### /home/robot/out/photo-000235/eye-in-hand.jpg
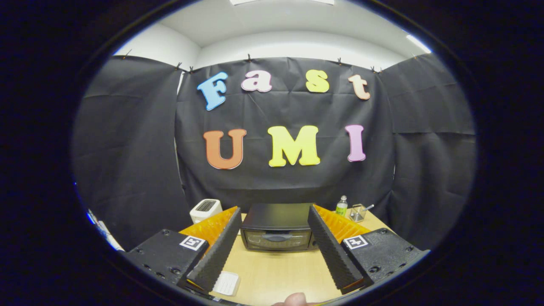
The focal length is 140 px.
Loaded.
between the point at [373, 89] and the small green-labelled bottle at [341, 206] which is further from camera the point at [373, 89]
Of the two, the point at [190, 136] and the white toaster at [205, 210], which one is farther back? the point at [190, 136]
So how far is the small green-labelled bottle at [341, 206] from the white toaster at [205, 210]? 72.5 centimeters
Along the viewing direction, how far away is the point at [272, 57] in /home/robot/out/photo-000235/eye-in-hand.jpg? 87.7 centimeters
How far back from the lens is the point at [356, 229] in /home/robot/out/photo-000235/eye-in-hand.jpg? 8.2 centimeters
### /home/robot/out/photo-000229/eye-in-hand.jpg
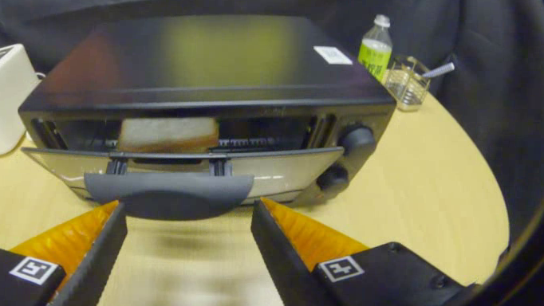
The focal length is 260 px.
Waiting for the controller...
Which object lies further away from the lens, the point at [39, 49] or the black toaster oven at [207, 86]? the point at [39, 49]
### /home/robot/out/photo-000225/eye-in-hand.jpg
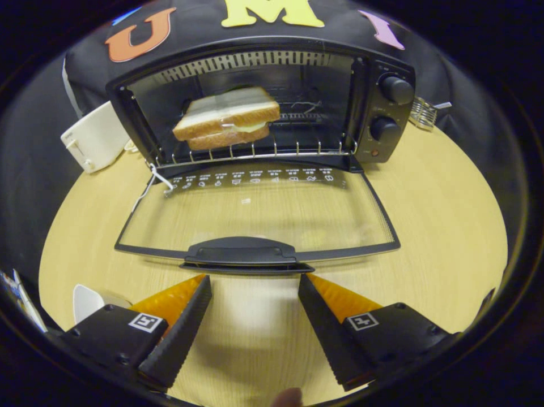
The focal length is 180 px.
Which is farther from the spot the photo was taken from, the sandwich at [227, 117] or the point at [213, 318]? the sandwich at [227, 117]
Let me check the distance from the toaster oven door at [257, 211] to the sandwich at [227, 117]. 11.6 centimeters
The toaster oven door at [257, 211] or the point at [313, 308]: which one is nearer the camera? the point at [313, 308]
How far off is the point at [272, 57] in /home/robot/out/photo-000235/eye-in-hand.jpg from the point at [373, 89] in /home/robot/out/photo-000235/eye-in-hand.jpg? 97.6 centimeters
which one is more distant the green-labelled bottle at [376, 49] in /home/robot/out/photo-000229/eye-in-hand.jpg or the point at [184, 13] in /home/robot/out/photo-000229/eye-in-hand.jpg the point at [184, 13] in /home/robot/out/photo-000229/eye-in-hand.jpg
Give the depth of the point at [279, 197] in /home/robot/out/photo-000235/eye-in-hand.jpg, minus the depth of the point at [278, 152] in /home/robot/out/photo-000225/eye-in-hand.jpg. 69.9 centimeters
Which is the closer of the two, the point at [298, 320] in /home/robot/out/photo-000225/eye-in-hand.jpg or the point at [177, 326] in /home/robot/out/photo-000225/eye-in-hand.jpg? the point at [177, 326] in /home/robot/out/photo-000225/eye-in-hand.jpg
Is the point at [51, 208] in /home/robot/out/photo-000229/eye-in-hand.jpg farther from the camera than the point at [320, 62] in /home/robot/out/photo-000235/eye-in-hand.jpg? no
